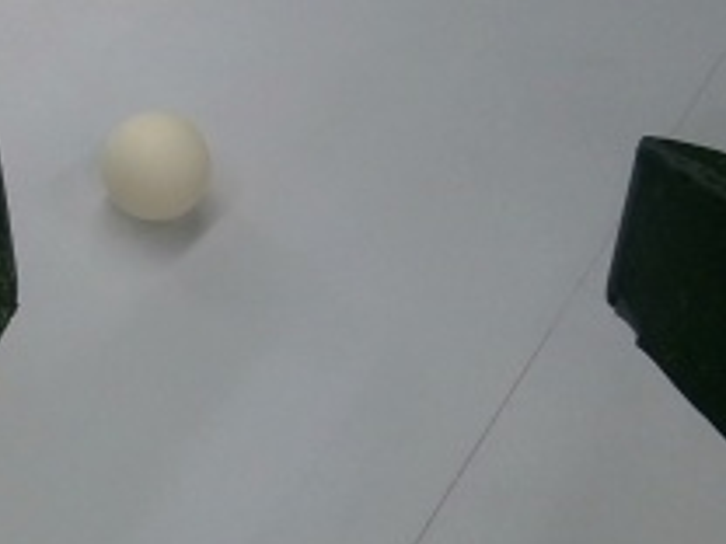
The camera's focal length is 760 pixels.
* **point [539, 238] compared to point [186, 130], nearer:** Point [186, 130].
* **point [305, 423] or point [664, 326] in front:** Point [664, 326].
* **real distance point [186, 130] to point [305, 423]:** 10.9 cm.
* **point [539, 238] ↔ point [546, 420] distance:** 7.9 cm.
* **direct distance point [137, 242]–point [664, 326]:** 21.0 cm.
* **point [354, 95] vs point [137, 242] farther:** Point [354, 95].
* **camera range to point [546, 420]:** 26.7 cm.
